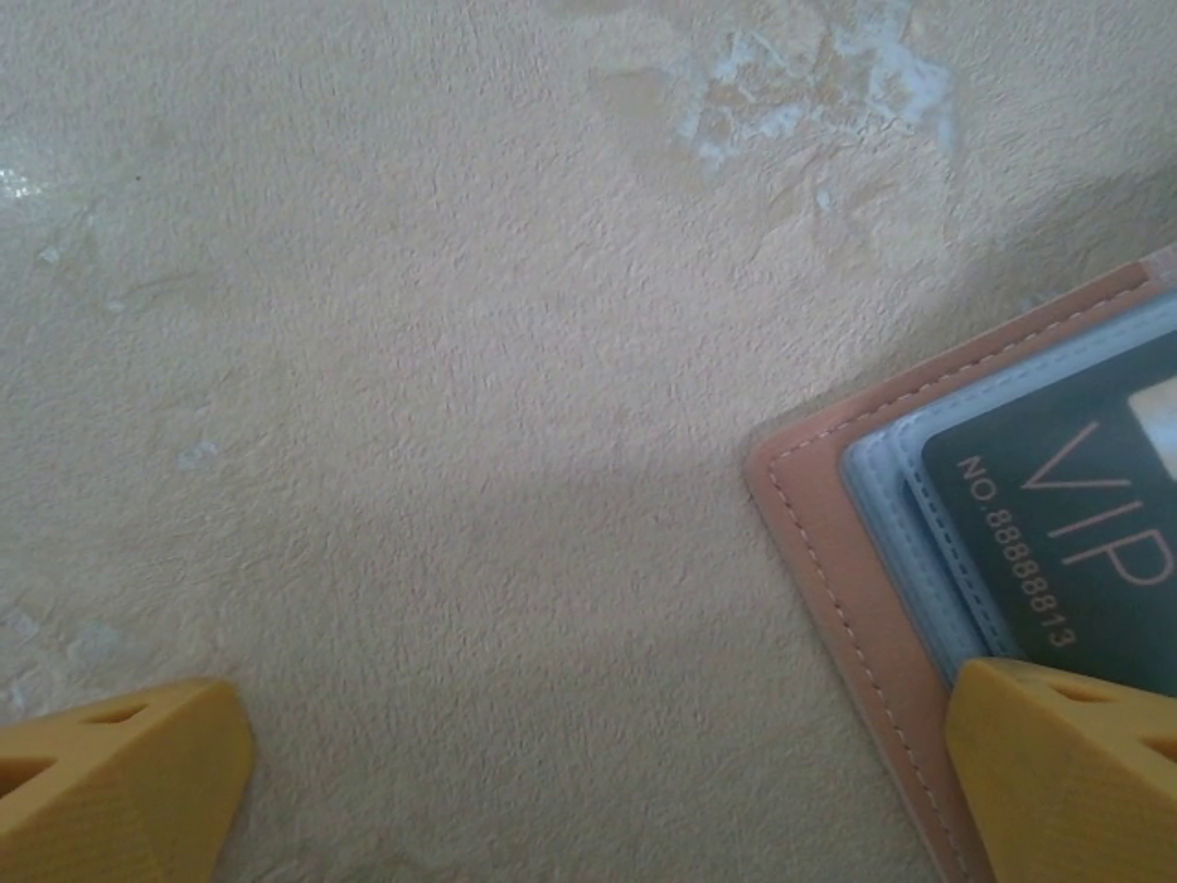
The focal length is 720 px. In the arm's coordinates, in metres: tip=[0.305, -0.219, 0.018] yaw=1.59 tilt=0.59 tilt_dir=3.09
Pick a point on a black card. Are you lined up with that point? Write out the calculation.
Black card: at (1056, 486)
Going straight down, the gripper lands at: (586, 693)
Offset right in the picture ~ 0.059 m
Offset up in the picture ~ 0.027 m
Picture right, in the arm's axes = (cos(yaw), sin(yaw)) = (cos(1.59), sin(1.59)) = (-0.019, 1.000)
Picture up, in the arm's axes = (-sin(yaw), cos(yaw)) = (-1.000, -0.019)
Move = offset right * picture right + offset up * picture up = 0.059 * (-0.019, 1.000) + 0.027 * (-1.000, -0.019) = (-0.028, 0.058) m
Goal = tip + move = (0.305, -0.219) + (-0.028, 0.058) = (0.277, -0.161) m
Distance to move = sqrt((-0.028)**2 + 0.058**2) = 0.064 m
Lined up (within 0.02 m)? 0.064 >= 0.02, so no
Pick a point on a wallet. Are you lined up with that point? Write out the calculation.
Wallet: at (975, 506)
Going straight down, the gripper lands at: (586, 693)
Offset right in the picture ~ 0.049 m
Offset up in the picture ~ 0.025 m
Picture right, in the arm's axes = (cos(yaw), sin(yaw)) = (cos(1.59), sin(1.59)) = (-0.019, 1.000)
Picture up, in the arm's axes = (-sin(yaw), cos(yaw)) = (-1.000, -0.019)
Move = offset right * picture right + offset up * picture up = 0.049 * (-0.019, 1.000) + 0.025 * (-1.000, -0.019) = (-0.026, 0.049) m
Goal = tip + move = (0.305, -0.219) + (-0.026, 0.049) = (0.279, -0.170) m
Distance to move = sqrt((-0.026)**2 + 0.049**2) = 0.055 m
Lined up (within 0.02 m)? 0.055 >= 0.02, so no
